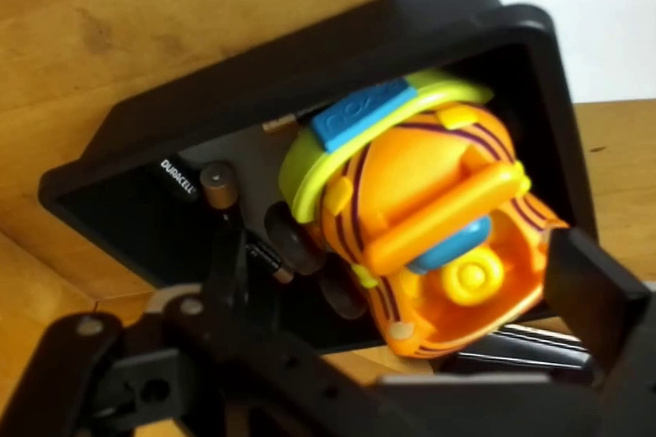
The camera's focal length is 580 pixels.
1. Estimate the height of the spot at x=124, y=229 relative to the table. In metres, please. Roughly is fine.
About 0.04 m
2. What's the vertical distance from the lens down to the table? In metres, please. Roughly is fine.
About 0.16 m
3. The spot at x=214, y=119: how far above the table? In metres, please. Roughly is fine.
About 0.05 m
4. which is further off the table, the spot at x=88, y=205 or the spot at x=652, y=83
The spot at x=88, y=205
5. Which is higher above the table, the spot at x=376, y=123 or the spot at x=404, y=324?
The spot at x=404, y=324
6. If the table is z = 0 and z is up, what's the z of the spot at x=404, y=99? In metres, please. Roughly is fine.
About 0.04 m
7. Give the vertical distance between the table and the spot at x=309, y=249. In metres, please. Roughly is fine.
About 0.06 m
